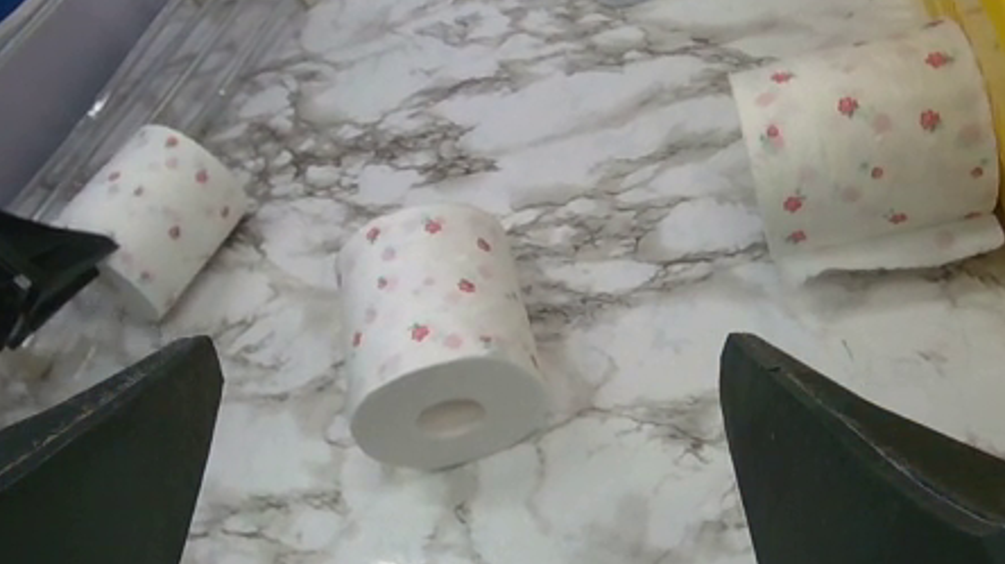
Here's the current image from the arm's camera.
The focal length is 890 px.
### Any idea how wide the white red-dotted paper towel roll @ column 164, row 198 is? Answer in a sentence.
The white red-dotted paper towel roll @ column 164, row 198 is roughly 105 mm across.

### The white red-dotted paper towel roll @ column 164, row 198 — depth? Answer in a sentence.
In camera coordinates, the white red-dotted paper towel roll @ column 164, row 198 has a depth of 649 mm.

